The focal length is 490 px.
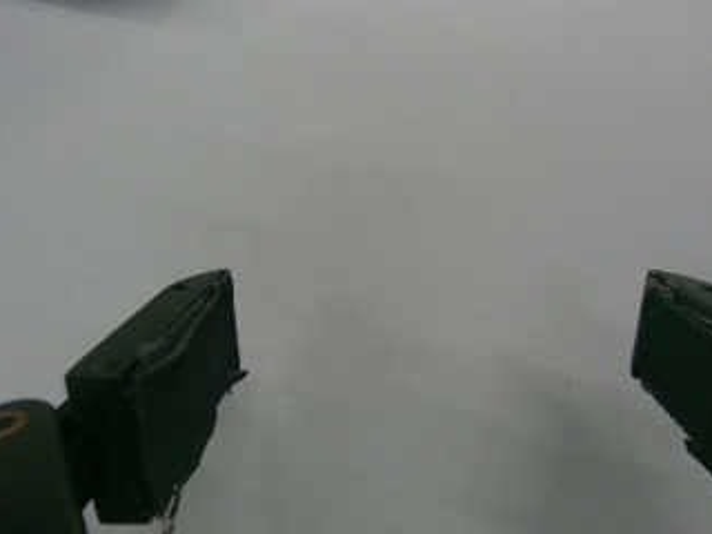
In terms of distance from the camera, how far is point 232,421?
0.381 ft

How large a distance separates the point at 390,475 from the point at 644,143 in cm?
14.0

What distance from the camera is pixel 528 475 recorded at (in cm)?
10.7

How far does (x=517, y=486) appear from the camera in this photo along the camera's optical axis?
0.106 metres

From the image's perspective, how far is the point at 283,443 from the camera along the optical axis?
0.370ft

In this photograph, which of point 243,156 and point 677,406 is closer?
point 677,406

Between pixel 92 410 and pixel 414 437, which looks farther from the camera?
pixel 414 437

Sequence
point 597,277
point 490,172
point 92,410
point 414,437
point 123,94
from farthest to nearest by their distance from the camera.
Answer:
point 123,94 → point 490,172 → point 597,277 → point 414,437 → point 92,410

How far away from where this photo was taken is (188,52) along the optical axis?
0.623ft

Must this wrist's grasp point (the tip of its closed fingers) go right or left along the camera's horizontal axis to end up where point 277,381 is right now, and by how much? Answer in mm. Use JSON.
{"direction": "left", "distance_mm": 37}

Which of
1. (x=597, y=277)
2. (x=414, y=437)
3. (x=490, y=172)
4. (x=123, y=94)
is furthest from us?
(x=123, y=94)

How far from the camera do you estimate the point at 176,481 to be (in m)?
0.072

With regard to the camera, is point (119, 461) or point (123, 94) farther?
point (123, 94)

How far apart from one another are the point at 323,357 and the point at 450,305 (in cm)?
3.6

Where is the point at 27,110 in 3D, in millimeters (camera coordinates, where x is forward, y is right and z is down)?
(174, -112, -54)

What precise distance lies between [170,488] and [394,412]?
58 millimetres

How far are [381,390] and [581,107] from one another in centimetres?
12.8

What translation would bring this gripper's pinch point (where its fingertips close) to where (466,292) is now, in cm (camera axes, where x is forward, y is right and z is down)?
(2.0, 1.3, 0.1)

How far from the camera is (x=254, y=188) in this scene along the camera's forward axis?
15.3cm

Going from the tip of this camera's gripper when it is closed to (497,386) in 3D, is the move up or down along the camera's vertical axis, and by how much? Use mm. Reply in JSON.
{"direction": "down", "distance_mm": 23}

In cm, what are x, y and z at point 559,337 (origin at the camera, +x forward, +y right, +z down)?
(12.4, 5.4, 1.9)

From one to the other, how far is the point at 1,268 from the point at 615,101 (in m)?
0.206

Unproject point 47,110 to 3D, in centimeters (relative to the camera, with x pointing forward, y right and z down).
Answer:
(17.4, -10.5, -5.4)

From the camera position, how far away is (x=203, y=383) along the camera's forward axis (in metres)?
0.080

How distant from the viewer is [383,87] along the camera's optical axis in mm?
177

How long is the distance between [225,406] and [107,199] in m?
0.078

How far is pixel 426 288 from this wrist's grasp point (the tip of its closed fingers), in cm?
2.2
